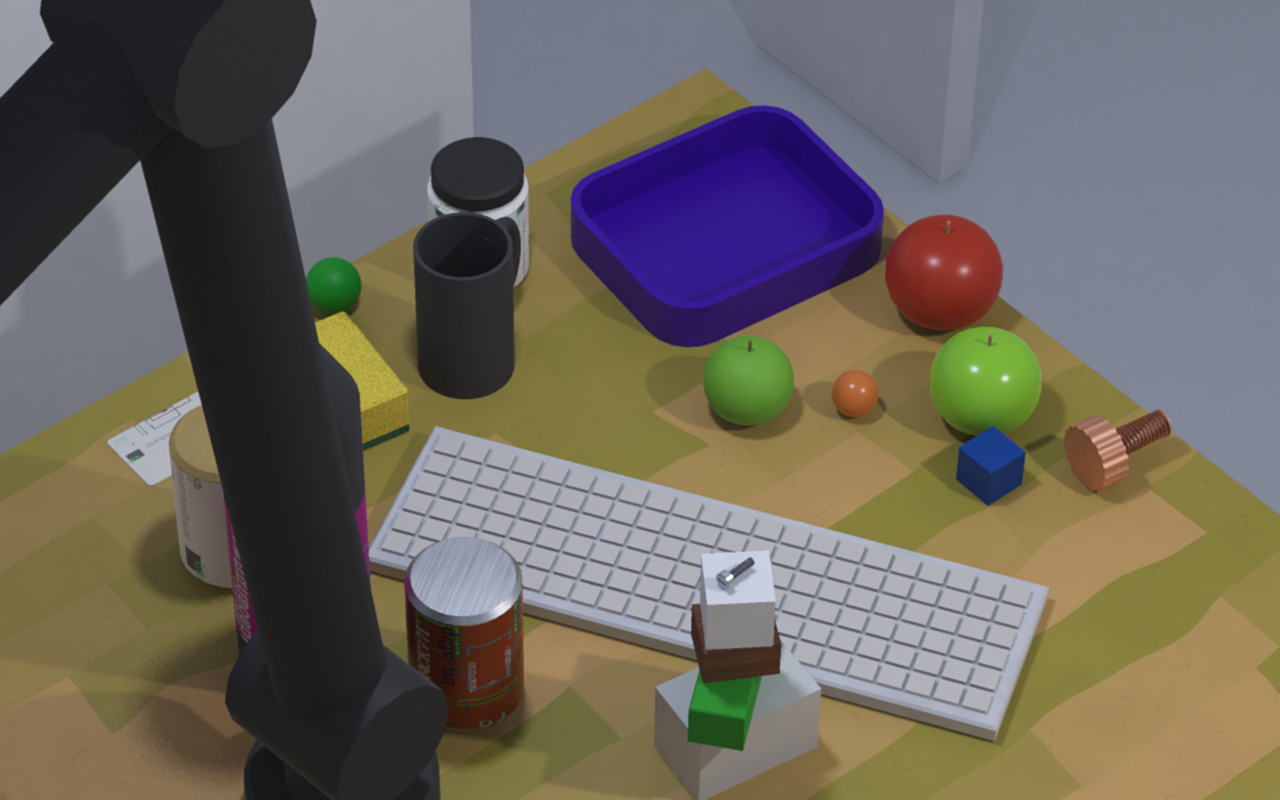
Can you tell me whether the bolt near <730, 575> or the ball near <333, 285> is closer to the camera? the bolt
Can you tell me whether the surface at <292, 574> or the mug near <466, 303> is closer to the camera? the surface at <292, 574>
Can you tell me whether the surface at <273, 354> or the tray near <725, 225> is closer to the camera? the surface at <273, 354>
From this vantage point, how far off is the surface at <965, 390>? 2.65 m
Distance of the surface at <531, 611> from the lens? 2.57 m
